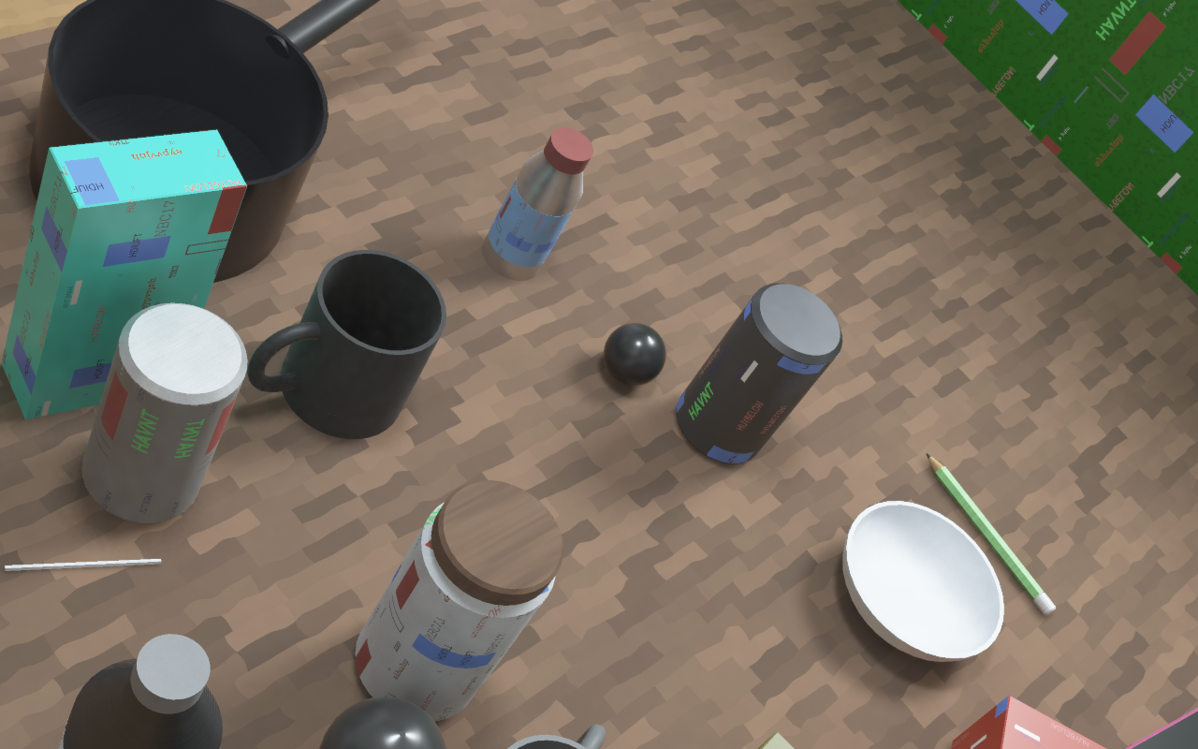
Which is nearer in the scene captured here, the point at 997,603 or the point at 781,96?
the point at 997,603

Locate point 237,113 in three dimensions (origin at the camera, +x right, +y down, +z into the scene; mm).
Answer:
(-246, -177, 1124)

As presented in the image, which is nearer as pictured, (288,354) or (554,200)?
(288,354)

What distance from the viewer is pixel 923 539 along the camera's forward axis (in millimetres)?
1140

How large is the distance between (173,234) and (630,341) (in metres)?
0.35

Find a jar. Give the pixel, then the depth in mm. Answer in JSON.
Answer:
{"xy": [460, 597], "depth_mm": 824}

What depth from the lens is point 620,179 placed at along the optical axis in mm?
1267

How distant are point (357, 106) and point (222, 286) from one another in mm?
214

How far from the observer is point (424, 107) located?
1.23 meters

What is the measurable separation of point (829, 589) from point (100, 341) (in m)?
0.49

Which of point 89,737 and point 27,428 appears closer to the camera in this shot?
point 89,737

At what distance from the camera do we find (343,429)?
100.7 cm

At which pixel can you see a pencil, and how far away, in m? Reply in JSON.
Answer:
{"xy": [992, 537], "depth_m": 1.178}

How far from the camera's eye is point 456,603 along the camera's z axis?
0.82 metres

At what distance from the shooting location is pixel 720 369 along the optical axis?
1083 mm

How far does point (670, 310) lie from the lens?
1.20 metres

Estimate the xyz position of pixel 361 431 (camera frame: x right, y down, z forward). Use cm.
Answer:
(-14.5, 3.5, 101.2)

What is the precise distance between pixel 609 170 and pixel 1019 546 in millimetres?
413

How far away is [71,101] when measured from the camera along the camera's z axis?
1.08 meters
